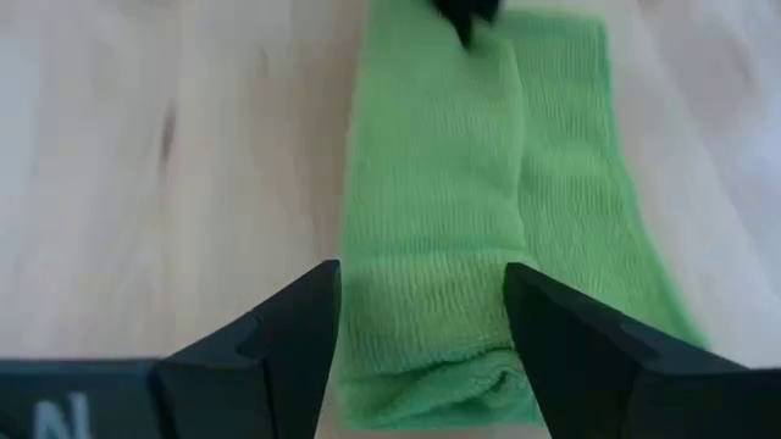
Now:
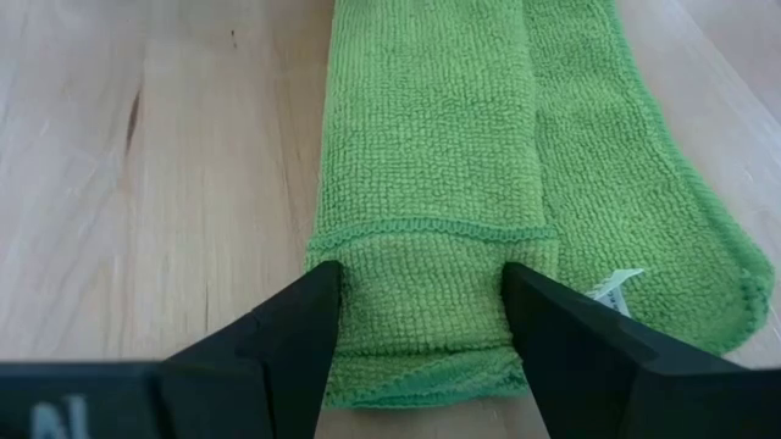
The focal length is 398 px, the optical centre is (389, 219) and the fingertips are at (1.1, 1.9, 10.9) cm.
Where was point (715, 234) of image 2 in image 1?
[664, 310]
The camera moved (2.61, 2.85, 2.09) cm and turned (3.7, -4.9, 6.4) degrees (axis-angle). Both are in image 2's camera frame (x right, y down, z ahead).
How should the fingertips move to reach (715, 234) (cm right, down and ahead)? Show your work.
Match in image 1: (664, 310)
Lens distortion: small
With the camera's turn undone = (664, 310) rotated by (-3.7, 4.9, -6.4) degrees = (733, 309)
Parallax in y = 309 - 234 = 75 px
Pixels from centre = 309 - 219 = 90 px
Depth = (focal length * move down - pixels from centre * move ahead) / parallax = (398 * 2.85 - 90 * 2.09) / 75 = (1134.3 - 188.1) / 75 = 946.2 / 75 = 12.6 cm
Right of the camera: about 10.5 cm
Down from the camera: about 0.5 cm
Offset = (right, down, depth) - fingertips = (10.5, 0.5, 12.6) - (1.1, 1.9, 10.9) = (9.4, -1.4, 1.7) cm
Between the fingers? no
